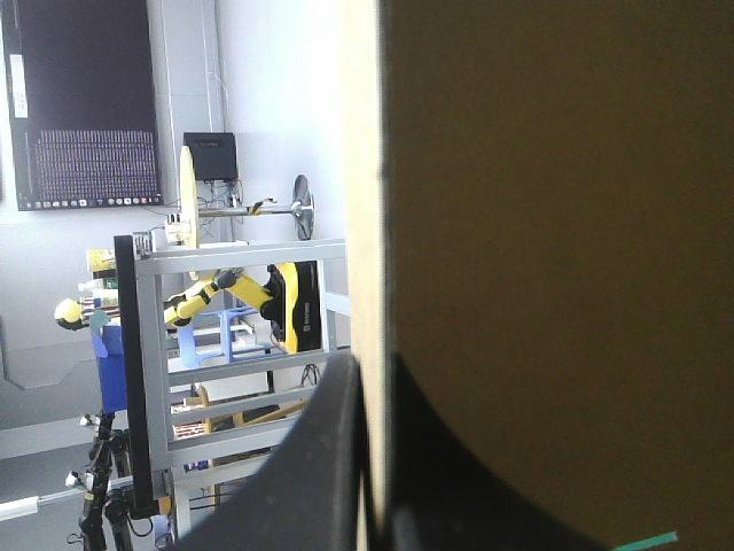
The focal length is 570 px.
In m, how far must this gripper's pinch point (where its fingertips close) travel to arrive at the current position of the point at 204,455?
1.745

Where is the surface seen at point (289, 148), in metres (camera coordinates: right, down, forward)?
(-0.475, -0.646, 3.690)

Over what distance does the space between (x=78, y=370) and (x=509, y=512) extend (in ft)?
18.402

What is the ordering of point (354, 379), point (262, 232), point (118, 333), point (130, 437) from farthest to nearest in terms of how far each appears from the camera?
point (262, 232) > point (118, 333) > point (130, 437) > point (354, 379)

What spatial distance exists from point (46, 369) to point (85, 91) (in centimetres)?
242.3

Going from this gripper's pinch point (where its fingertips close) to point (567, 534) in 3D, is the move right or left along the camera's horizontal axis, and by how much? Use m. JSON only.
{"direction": "right", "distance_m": 0.020}

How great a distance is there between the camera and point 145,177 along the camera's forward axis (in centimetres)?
520.3

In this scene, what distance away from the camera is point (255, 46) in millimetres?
4215

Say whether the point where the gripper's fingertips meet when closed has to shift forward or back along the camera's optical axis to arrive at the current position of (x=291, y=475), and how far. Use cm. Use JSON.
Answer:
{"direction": "back", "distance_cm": 4.5}

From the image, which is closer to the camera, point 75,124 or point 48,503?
point 48,503

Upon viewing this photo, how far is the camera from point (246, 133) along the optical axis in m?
4.761

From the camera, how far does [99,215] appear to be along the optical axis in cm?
508.2

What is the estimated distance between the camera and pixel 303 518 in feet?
0.212

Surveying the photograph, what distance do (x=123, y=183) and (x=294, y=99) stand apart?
7.892ft

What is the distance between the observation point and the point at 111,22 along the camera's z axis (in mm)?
5036

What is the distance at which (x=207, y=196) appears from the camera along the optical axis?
5.302 metres

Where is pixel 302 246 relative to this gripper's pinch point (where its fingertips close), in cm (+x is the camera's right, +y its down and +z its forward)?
(-21.7, -3.7, 189.3)

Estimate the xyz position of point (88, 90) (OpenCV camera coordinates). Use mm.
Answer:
(-2387, -1377, 4997)

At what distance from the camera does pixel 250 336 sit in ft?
15.818

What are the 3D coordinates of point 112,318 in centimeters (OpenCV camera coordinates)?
(-98.3, 27.9, 225.0)

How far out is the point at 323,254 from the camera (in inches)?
81.39

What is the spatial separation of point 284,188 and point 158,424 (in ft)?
7.997

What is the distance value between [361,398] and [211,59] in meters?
5.721

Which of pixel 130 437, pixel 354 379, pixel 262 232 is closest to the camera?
pixel 354 379

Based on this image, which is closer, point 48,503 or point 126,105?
point 48,503

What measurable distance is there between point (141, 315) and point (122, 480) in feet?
1.845

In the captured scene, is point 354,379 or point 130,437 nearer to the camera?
point 354,379
